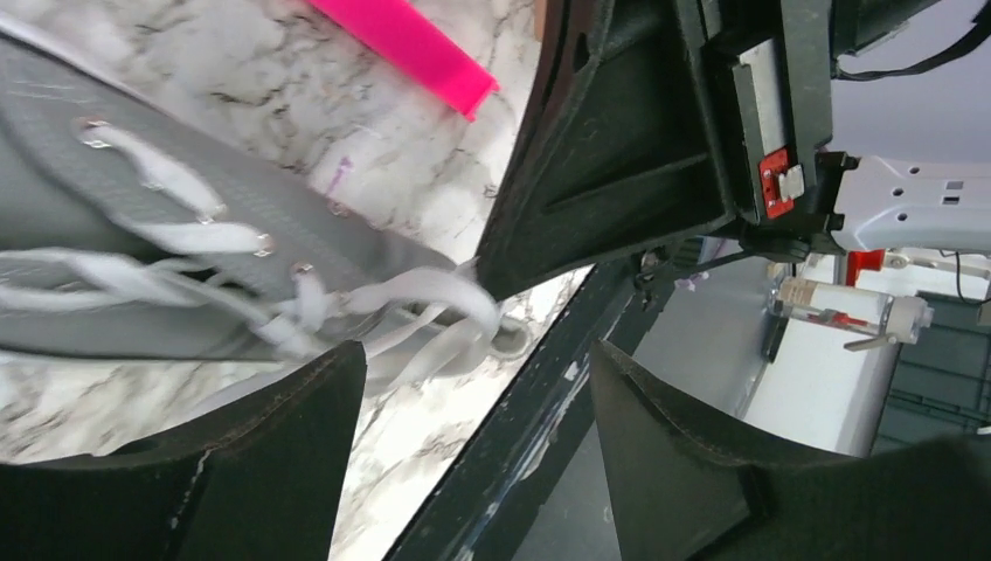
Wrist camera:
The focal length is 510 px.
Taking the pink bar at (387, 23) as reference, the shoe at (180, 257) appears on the left side in the photo.
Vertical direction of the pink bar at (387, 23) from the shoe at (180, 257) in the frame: up
